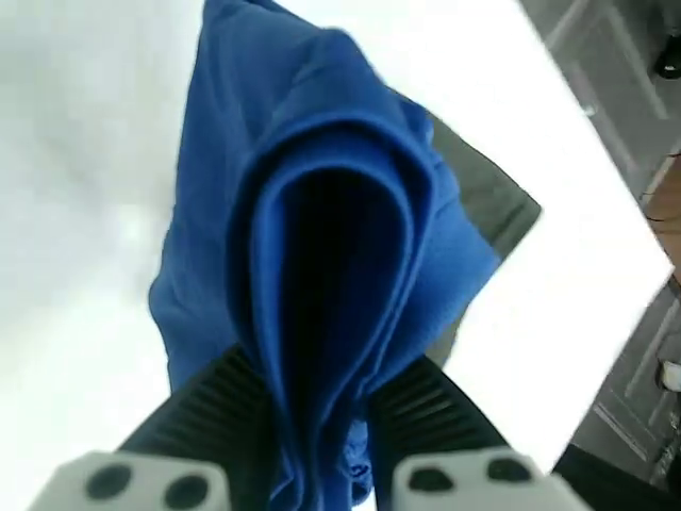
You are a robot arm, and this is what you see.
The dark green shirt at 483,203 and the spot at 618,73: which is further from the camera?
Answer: spot at 618,73
